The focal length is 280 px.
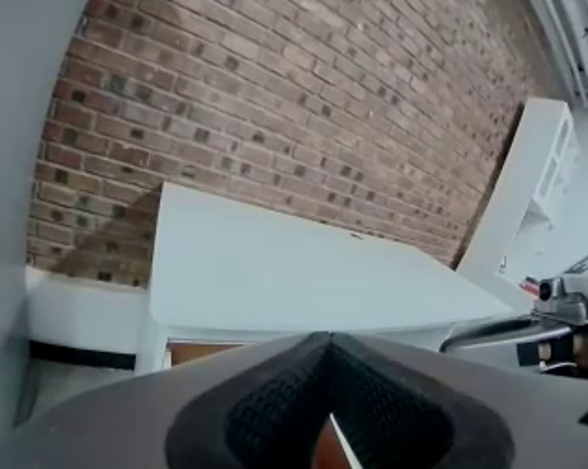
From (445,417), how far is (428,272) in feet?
3.591

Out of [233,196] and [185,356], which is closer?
[185,356]

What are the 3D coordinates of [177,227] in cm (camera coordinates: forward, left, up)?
(58.6, 24.7, 1.1)

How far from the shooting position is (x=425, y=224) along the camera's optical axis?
4.725ft

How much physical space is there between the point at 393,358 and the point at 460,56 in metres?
1.547

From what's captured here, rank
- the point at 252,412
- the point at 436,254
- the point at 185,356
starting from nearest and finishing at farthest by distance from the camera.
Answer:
the point at 252,412
the point at 185,356
the point at 436,254

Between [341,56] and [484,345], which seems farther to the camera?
[341,56]

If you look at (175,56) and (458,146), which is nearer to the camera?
(175,56)

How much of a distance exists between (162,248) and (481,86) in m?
1.661

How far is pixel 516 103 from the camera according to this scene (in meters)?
1.404

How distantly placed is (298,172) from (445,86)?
2.807 ft

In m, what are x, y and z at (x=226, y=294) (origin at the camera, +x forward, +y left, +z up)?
(0.442, 0.107, -0.096)

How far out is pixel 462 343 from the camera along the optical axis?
0.666 ft

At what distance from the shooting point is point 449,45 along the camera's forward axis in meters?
1.010

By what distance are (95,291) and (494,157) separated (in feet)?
7.071

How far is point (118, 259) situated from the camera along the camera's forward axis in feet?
2.850

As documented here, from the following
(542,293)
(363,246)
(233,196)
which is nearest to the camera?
(542,293)

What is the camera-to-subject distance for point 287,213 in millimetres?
1055

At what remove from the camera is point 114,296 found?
88.3 centimetres

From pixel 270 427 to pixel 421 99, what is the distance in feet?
4.356

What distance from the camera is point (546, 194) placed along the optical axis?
140.8cm

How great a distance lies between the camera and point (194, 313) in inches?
14.56

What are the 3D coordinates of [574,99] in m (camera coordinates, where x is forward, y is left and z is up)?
(1.843, -2.865, 1.325)
